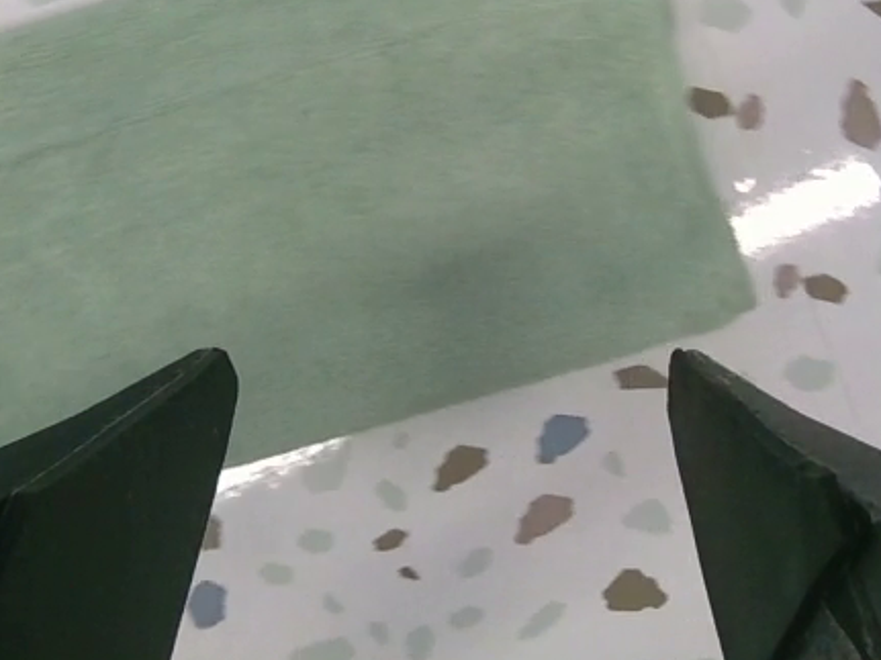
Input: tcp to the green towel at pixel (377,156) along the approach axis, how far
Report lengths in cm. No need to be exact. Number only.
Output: 9
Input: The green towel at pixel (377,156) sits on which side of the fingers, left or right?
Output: left
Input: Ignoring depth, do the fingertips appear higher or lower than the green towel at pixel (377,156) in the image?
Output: lower
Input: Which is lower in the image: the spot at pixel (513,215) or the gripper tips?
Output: the gripper tips
